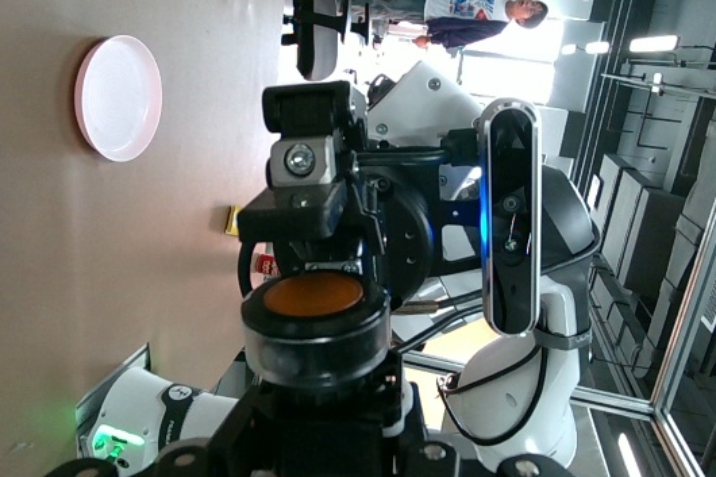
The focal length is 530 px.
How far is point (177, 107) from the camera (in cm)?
97.5
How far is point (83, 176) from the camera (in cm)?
75.4
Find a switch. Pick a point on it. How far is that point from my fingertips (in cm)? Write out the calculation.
Where the fingertips would meet: at (330, 412), depth ~ 16.4 cm
Switch: at (316, 335), depth ~ 13.0 cm
Forward = object depth - fingertip depth = 13.0 - 16.4 = -3.4 cm
Right of the fingertips ~ -0.1 cm
Down from the fingertips ~ -3.2 cm
Total distance = sqrt(forward**2 + right**2 + down**2) = sqrt((-3.4)**2 + (-0.1)**2 + (-3.2)**2) = 4.7 cm
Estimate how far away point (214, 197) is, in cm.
118.9
